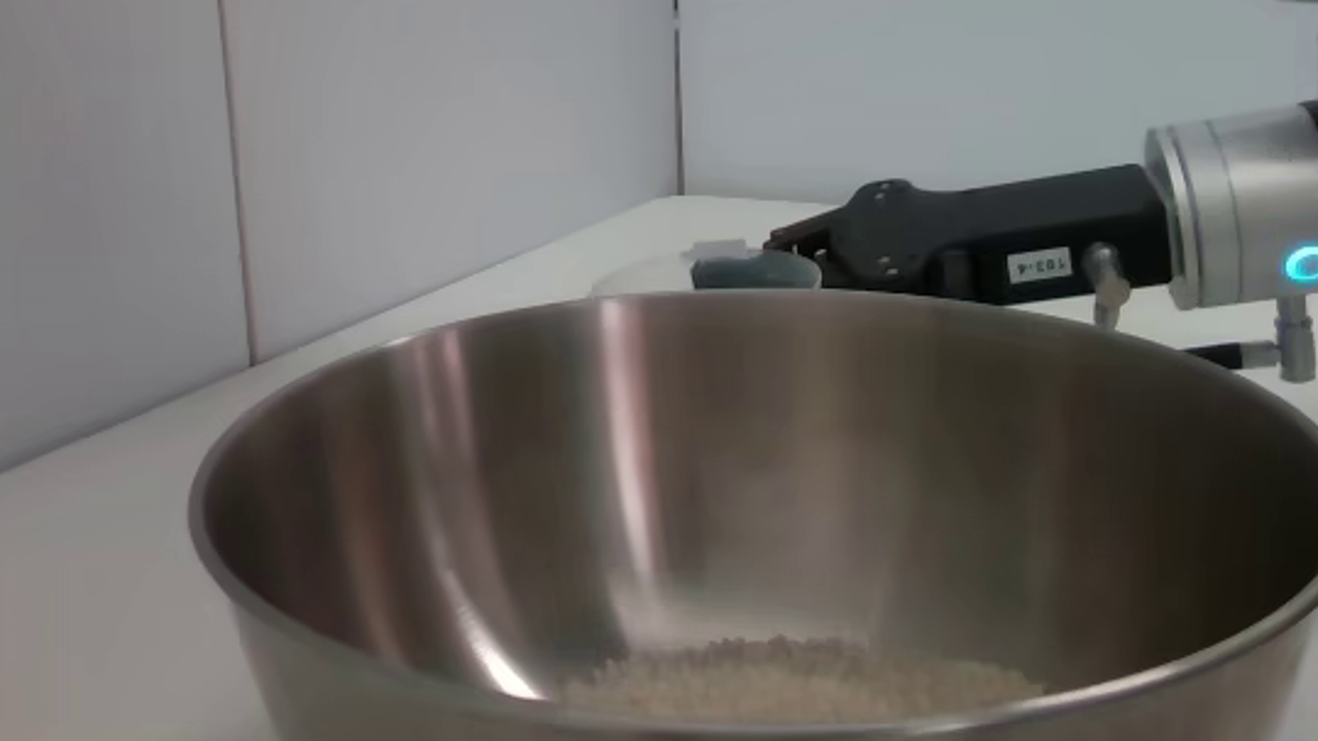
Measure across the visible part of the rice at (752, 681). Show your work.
Real size: about 10.8 cm
Endpoints: (573, 681), (1028, 681)
Size in the image = 1028 - 573 = 455 px
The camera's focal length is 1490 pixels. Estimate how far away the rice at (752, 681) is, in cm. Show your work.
Depth = focal length * real size / size in the image = 1490 * 10.8 / 455 = 35.4 cm
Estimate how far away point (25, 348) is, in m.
0.560
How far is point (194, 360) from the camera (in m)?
0.632
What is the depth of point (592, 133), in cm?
89.1
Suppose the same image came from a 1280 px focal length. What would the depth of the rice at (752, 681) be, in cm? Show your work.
Depth = focal length * real size / size in the image = 1280 * 10.8 / 455 = 30.4 cm
